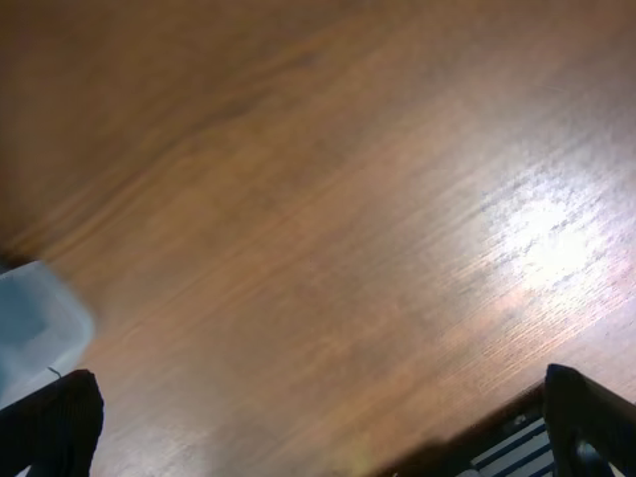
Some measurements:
How far off is the spot at (334, 309) from whoever took this picture? Report lengths in m. Answer in JSON. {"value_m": 0.326}
How far away does the spot at (85, 202) sit from the point where this was shot? Report lengths in m. Answer in JSON. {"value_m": 0.290}
Could you tell me how far apart the spot at (334, 309) and the spot at (85, 202) really are? Report lengths in m. Answer in JSON. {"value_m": 0.193}
